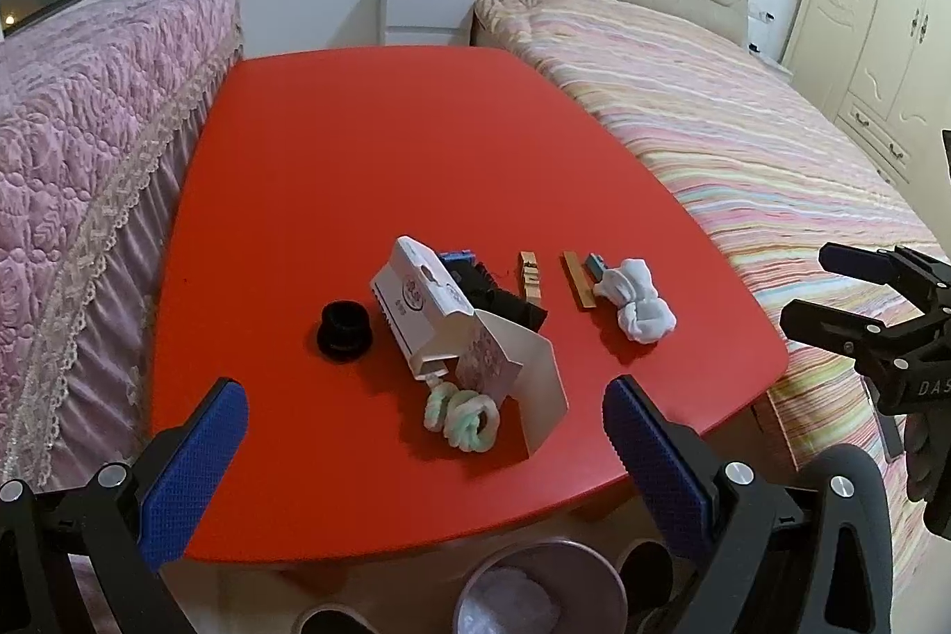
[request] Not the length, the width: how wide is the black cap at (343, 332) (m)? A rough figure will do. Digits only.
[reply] 0.03
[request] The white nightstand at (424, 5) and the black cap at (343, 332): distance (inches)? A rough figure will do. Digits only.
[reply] 61
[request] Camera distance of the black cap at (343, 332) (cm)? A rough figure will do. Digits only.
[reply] 27
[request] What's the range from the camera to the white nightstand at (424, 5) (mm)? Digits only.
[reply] 1426
